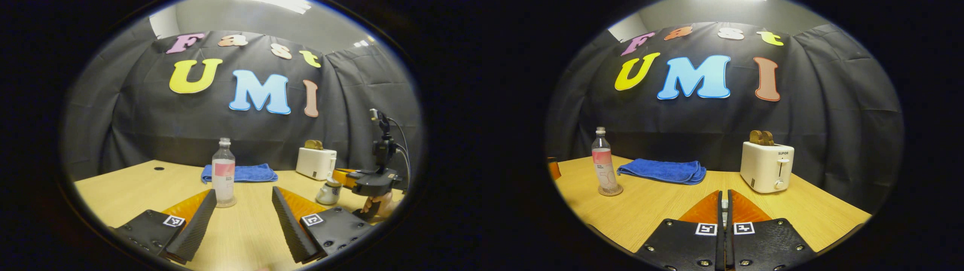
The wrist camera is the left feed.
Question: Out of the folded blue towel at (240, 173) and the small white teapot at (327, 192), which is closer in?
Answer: the small white teapot

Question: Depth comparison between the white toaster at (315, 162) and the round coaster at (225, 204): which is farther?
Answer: the white toaster

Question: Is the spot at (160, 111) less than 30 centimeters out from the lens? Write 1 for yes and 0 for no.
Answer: 0

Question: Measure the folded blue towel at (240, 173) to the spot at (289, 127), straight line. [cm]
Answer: 43.9 centimeters

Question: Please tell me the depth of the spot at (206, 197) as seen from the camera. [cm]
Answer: 11.5 centimeters

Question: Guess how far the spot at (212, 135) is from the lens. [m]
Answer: 0.669 meters

